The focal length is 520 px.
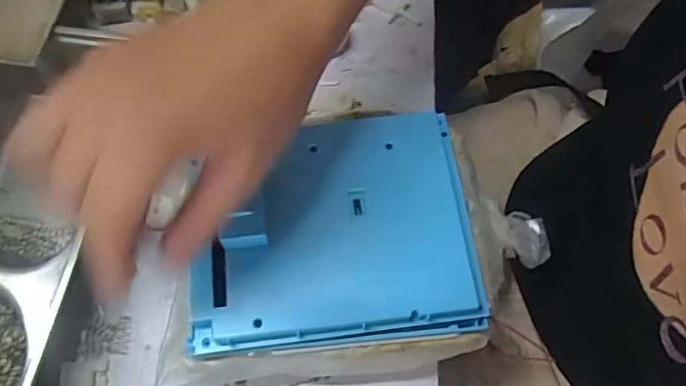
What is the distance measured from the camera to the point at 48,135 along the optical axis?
0.203m

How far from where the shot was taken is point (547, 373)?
14.46 inches

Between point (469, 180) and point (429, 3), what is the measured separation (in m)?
0.173

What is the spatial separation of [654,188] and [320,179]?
166 millimetres

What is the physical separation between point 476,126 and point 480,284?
0.712 ft

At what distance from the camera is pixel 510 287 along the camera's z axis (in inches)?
15.30

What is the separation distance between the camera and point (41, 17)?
0.357 m

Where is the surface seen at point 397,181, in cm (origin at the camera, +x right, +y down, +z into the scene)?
(3.2, -0.7, 30.8)

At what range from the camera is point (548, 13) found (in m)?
0.726

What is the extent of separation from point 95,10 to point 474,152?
12.67 inches

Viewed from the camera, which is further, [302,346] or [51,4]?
[51,4]

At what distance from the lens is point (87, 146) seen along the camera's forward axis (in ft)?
0.678

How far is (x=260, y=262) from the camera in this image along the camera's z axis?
0.923ft

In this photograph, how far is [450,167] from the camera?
0.317 metres

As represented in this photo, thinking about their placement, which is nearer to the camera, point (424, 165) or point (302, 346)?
point (302, 346)

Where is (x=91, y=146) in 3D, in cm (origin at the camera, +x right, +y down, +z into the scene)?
(-10.0, -1.8, 20.7)

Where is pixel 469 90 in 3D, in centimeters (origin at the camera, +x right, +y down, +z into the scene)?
(20.4, -16.5, 84.0)

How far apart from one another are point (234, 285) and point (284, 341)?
4.0cm

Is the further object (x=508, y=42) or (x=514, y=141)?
(x=508, y=42)

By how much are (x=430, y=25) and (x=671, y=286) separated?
0.274 m

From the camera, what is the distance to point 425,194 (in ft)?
1.009

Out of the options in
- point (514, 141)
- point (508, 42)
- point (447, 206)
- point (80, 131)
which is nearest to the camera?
point (80, 131)

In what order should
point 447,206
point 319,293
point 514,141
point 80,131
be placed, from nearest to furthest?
point 80,131 < point 319,293 < point 447,206 < point 514,141
